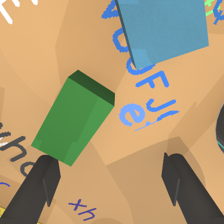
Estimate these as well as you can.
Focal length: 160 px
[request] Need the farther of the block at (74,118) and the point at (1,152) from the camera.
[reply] the point at (1,152)
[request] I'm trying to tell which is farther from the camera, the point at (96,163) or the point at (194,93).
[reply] the point at (96,163)
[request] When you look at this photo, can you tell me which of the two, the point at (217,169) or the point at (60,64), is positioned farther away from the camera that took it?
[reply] the point at (217,169)
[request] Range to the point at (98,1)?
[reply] 0.080 m
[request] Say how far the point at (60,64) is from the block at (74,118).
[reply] 0.033 m
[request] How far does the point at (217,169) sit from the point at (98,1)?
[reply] 0.129 m
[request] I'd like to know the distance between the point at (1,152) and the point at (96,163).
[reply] 0.070 m
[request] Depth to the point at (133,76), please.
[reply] 0.094 m
